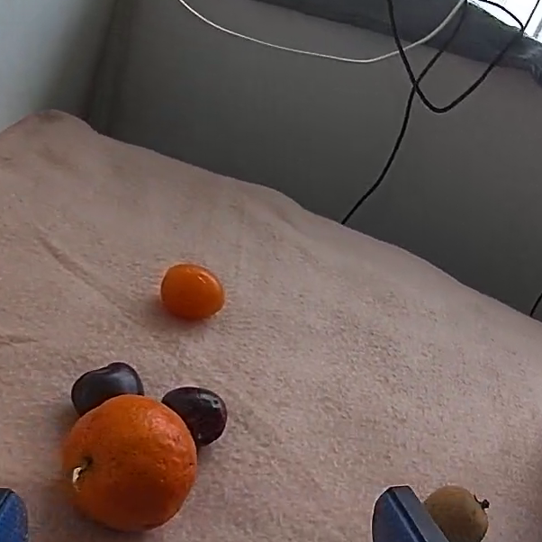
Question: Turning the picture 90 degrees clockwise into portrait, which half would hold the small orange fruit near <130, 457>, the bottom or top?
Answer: top

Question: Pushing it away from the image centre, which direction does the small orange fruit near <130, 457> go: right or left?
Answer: left

